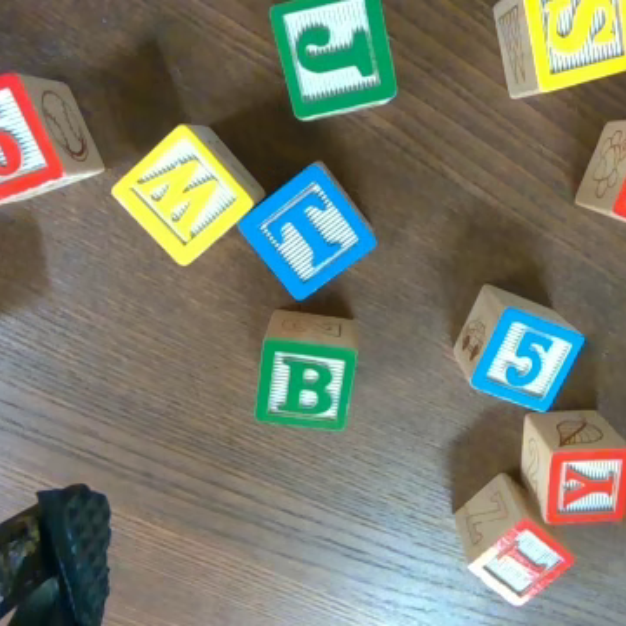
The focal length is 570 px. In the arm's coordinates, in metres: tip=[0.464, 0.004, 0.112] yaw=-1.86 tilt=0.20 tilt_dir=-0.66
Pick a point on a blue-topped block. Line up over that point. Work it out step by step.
Blue-topped block: pixel (306, 228)
Spot straight below the gripper: (362, 328)
Error right in the picture: about -0.016 m
Error up in the picture: about 0.038 m
Picture right, in the arm's axes = (cos(yaw), sin(yaw)) = (cos(-1.86), sin(-1.86)) = (-0.285, -0.958)
Picture up, in the arm's axes = (-sin(yaw), cos(yaw)) = (0.958, -0.285)
Move = error right * picture right + error up * picture up = -0.016 * (-0.285, -0.958) + 0.038 * (0.958, -0.285) = (0.041, 0.004) m
Goal = tip + move = (0.464, 0.004) + (0.041, 0.004) = (0.505, 0.008) m
Distance to move = sqrt(0.041^2 + 0.004^2) = 0.041 m
Lined up before the move (within 0.02 m)? 0.041 >= 0.02, so no
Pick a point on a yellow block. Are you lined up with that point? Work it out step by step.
Yellow block: pixel (183, 193)
Spot straight below the gripper: (362, 328)
Error right in the picture: about -0.052 m
Error up in the picture: about 0.047 m
Picture right, in the arm's axes = (cos(yaw), sin(yaw)) = (cos(-1.86), sin(-1.86)) = (-0.285, -0.958)
Picture up, in the arm's axes = (-sin(yaw), cos(yaw)) = (0.958, -0.285)
Move = error right * picture right + error up * picture up = -0.052 * (-0.285, -0.958) + 0.047 * (0.958, -0.285) = (0.060, 0.036) m
Goal = tip + move = (0.464, 0.004) + (0.060, 0.036) = (0.524, 0.040) m
Distance to move = sqrt(0.060^2 + 0.036^2) = 0.070 m
Lined up (within 0.02 m)? 0.070 >= 0.02, so no
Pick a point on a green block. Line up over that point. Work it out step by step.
Green block: pixel (329, 32)
Spot straight below the gripper: (362, 328)
Error right in the picture: about -0.009 m
Error up in the picture: about 0.091 m
Picture right, in the arm's axes = (cos(yaw), sin(yaw)) = (cos(-1.86), sin(-1.86)) = (-0.285, -0.958)
Picture up, in the arm's axes = (-sin(yaw), cos(yaw)) = (0.958, -0.285)
Move = error right * picture right + error up * picture up = -0.009 * (-0.285, -0.958) + 0.091 * (0.958, -0.285) = (0.090, -0.017) m
Goal = tip + move = (0.464, 0.004) + (0.090, -0.017) = (0.554, -0.013) m
Distance to move = sqrt(0.090^2 + (-0.017)^2) = 0.092 m
Lined up before the move (within 0.02 m)? 0.092 >= 0.02, so no
